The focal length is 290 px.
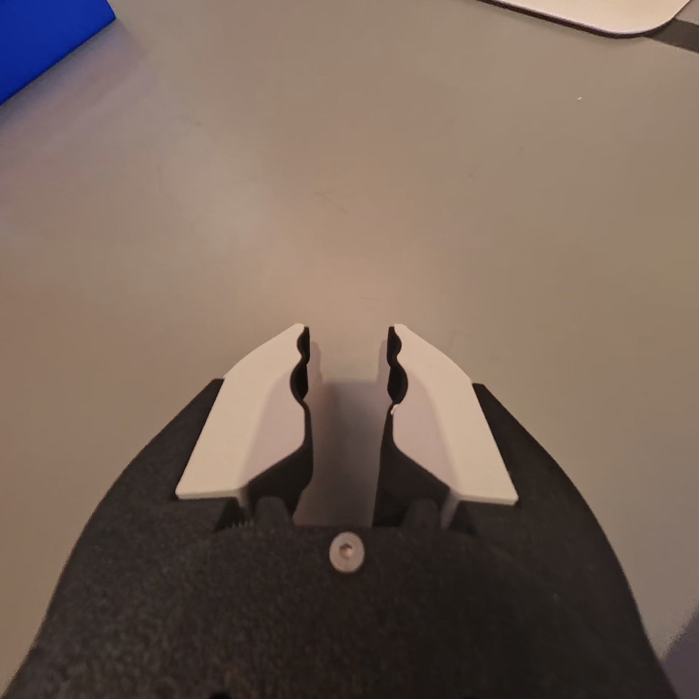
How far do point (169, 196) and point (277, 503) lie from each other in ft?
0.898

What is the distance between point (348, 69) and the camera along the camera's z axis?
0.817ft

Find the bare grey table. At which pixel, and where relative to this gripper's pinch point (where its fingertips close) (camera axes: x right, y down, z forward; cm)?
(340, 170), offset (-0.7, -12.3, 7.3)

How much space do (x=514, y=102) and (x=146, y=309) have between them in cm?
30.0

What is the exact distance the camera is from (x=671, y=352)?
0.144m

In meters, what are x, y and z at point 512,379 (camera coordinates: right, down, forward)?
(0.085, 0.016, 0.153)

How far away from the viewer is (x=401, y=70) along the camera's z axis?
0.237 meters

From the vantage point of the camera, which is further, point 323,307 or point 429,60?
point 429,60

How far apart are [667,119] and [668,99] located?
0.69 inches

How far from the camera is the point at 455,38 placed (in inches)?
9.33

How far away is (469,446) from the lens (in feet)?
0.238

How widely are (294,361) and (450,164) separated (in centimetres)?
18.7

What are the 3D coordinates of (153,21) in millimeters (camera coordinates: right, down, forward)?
(-220, -369, 330)

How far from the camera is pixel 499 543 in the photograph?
0.054m

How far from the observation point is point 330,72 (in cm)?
25.1

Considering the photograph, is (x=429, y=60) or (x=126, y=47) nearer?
(x=429, y=60)

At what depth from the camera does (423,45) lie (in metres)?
0.241

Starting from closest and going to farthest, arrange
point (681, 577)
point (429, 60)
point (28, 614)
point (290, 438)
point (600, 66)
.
point (290, 438) < point (681, 577) < point (28, 614) < point (600, 66) < point (429, 60)
